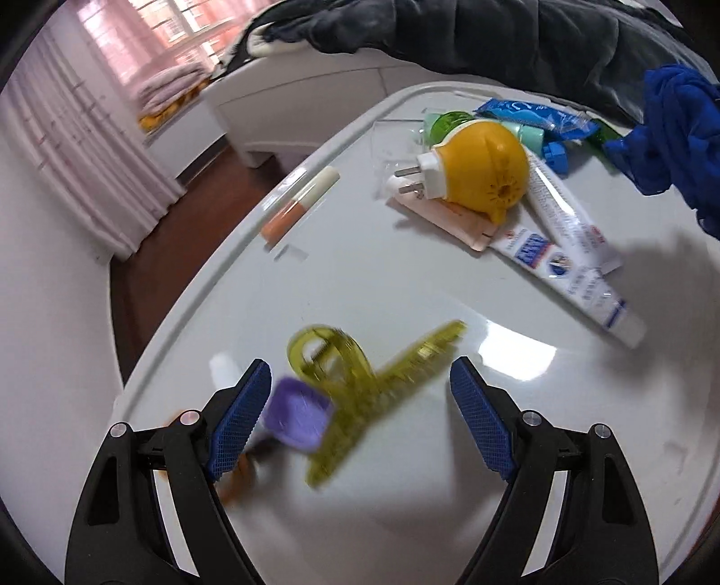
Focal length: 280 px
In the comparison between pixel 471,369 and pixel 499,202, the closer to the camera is pixel 471,369.
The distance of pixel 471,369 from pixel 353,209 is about 6 in.
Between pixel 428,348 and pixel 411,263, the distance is 2 in.
